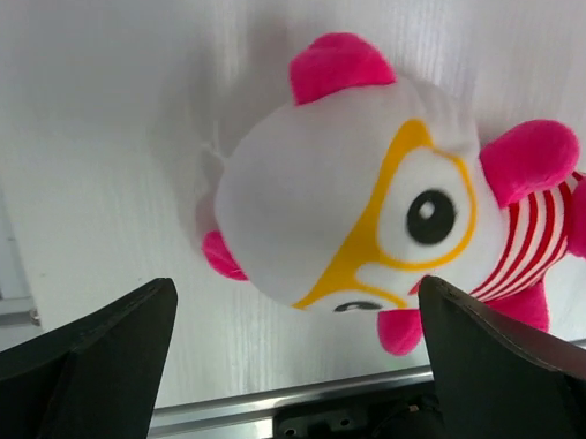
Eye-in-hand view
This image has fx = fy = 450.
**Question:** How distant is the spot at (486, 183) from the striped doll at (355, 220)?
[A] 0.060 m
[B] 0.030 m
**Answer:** A

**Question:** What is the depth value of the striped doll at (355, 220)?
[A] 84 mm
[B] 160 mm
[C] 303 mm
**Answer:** B

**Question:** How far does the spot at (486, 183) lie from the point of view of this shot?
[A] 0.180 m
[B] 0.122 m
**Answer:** A

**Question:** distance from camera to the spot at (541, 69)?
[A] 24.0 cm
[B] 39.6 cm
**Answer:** A

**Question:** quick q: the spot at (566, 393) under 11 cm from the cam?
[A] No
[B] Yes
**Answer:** B

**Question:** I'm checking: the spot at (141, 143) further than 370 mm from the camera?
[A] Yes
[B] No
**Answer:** B

